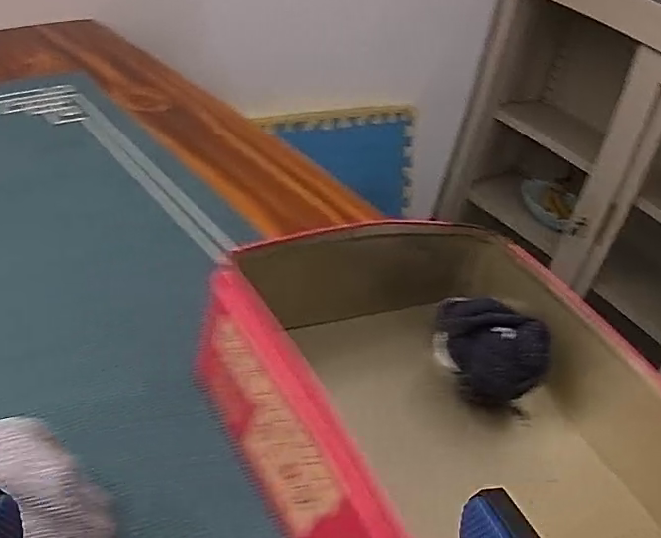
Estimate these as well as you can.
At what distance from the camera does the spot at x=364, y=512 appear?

roughly 180 mm

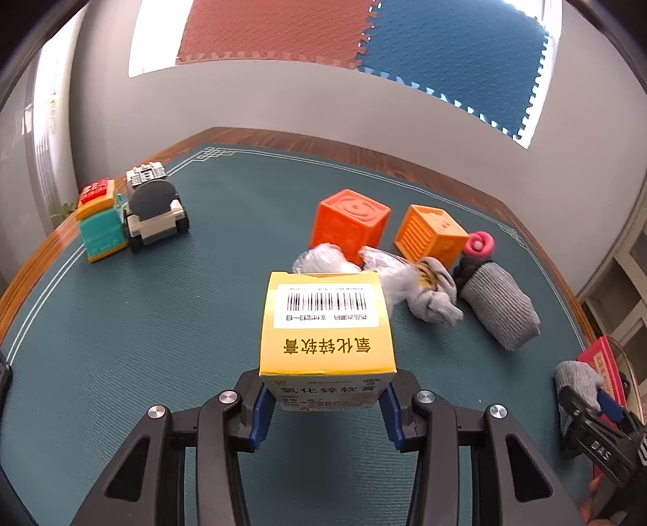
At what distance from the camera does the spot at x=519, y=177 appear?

roughly 615 mm

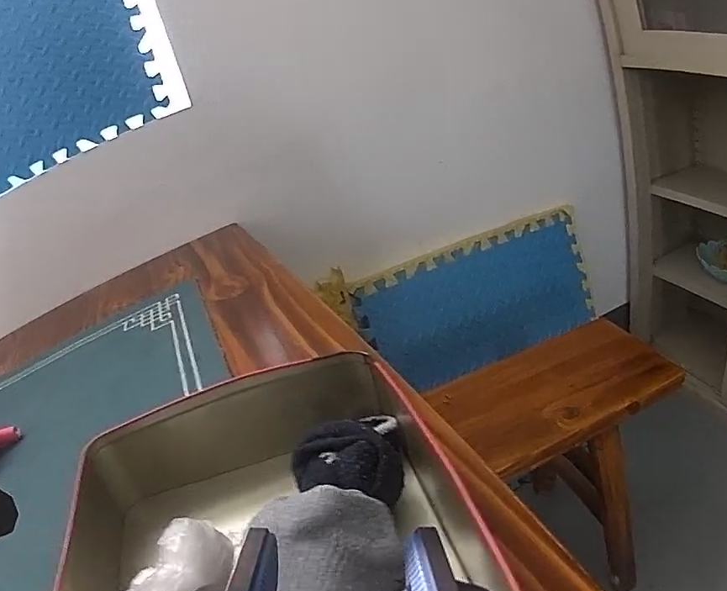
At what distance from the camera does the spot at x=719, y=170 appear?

roughly 1242 mm

